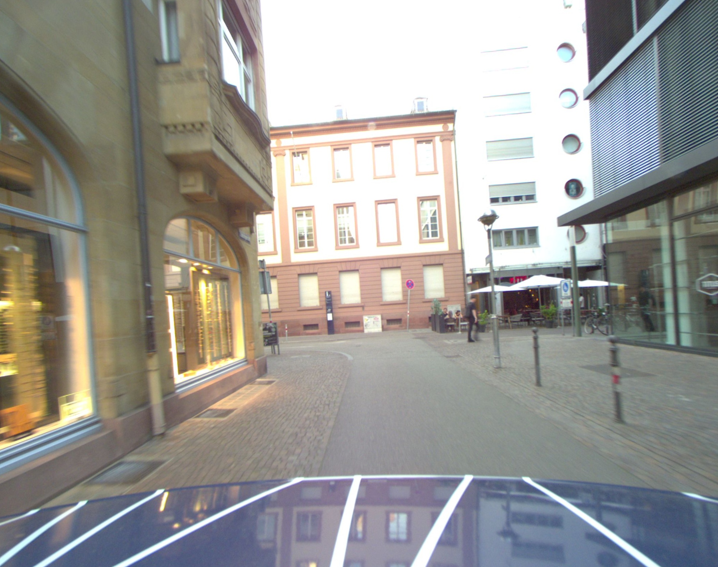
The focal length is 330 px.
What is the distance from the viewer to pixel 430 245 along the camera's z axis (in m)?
21.4

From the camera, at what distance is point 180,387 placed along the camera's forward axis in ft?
17.7

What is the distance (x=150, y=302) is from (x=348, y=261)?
56.9 ft

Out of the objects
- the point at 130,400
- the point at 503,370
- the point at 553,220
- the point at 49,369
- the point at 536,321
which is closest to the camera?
the point at 49,369

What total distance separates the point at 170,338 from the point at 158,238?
2262 mm

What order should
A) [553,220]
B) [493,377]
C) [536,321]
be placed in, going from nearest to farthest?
1. [493,377]
2. [536,321]
3. [553,220]

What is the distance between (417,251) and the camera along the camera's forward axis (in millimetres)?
21388

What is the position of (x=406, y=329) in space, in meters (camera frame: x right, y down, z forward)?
(3.08, 3.02, 21.01)

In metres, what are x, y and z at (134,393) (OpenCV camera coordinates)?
(-2.69, 1.32, 3.84)

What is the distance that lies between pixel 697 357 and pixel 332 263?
1730 centimetres

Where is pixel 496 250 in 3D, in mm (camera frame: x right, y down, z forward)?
(8795, -2042, 21188)

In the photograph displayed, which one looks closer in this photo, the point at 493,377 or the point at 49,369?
the point at 49,369

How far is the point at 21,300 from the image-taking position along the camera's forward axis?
10.5 ft

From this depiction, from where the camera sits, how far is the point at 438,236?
70.6 feet

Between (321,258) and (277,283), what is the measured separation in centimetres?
334

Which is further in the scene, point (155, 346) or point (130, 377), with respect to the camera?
point (155, 346)

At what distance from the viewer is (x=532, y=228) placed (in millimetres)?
21224

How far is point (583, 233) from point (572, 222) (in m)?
13.5

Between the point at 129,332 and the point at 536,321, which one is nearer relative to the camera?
the point at 129,332

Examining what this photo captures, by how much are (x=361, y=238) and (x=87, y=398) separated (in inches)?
752

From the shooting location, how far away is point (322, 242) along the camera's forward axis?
856 inches

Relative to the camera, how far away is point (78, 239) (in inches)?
140

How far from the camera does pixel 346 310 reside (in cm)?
2131
